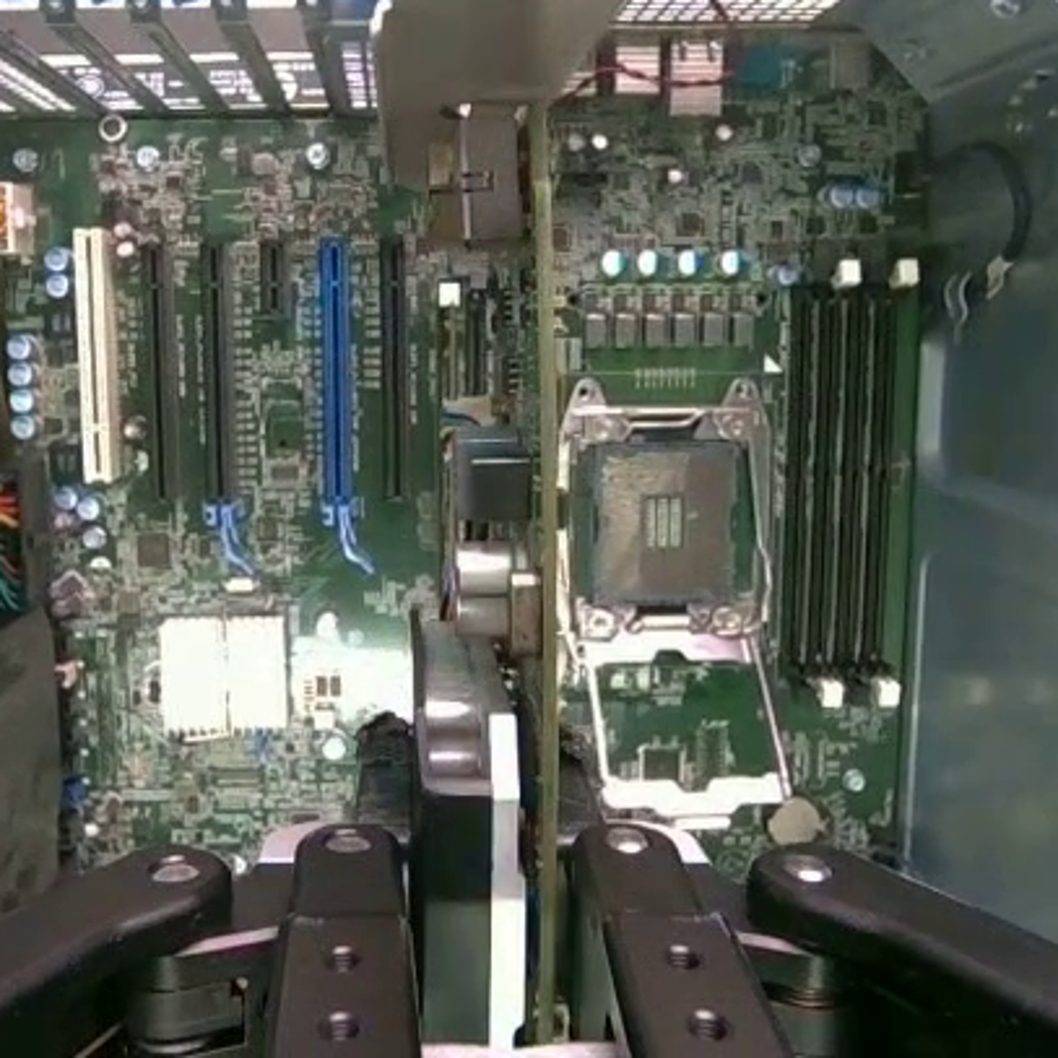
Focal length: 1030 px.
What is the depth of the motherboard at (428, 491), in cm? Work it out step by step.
Real size ≈ 30.6 cm
Edge pixels: (56, 532), (911, 439)
Size in pixels = sqrt((911 - 56)^2 + (532 - 439)^2) = 860 px
Distance = focal length * real size / size in pixels = 1030 * 30.6 / 860 = 36.6 cm
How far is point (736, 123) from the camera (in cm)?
35.2
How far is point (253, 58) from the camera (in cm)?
27.8
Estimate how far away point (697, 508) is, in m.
0.365
